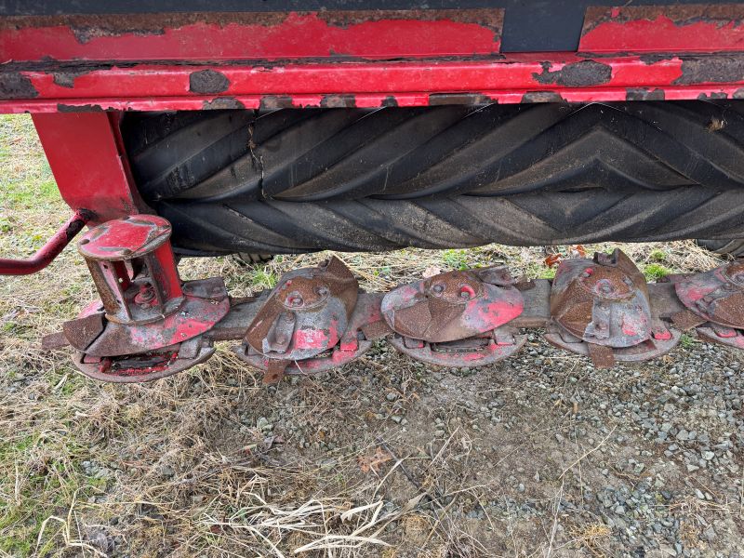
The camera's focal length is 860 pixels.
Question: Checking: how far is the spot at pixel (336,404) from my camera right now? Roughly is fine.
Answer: 11 feet

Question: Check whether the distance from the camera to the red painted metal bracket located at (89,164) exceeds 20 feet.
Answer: no

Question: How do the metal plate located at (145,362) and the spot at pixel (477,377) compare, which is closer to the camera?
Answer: the metal plate located at (145,362)

